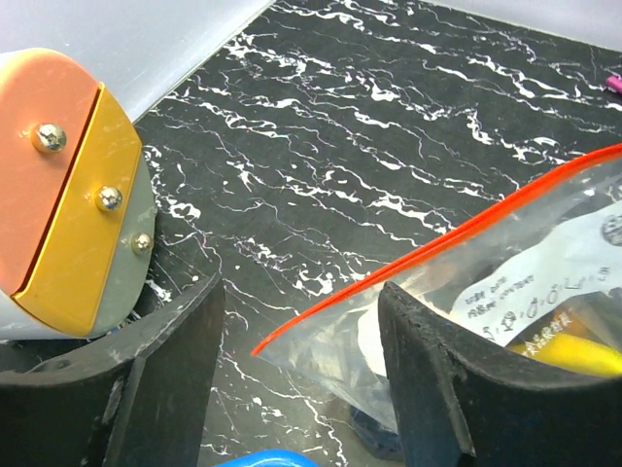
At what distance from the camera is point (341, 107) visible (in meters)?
0.589

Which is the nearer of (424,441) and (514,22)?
(424,441)

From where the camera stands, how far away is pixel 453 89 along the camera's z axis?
0.586m

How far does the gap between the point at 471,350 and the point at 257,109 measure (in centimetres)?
56.8

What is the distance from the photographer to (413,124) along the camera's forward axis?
1.833ft

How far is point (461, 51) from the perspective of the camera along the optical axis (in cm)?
62.8

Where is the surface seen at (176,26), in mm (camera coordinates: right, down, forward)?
(-203, -311, 627)

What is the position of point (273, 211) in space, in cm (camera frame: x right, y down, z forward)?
(-4.5, -2.6, 50.6)

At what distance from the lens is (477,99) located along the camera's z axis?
1.878 ft

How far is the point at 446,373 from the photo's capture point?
3.19 inches

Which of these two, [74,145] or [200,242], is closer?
[74,145]

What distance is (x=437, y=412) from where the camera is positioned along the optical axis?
86mm

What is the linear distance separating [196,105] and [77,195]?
32.9 centimetres

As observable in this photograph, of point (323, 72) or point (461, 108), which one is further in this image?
point (323, 72)

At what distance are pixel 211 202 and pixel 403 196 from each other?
0.769 ft

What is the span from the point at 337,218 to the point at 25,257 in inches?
12.21

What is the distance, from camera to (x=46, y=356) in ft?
1.421
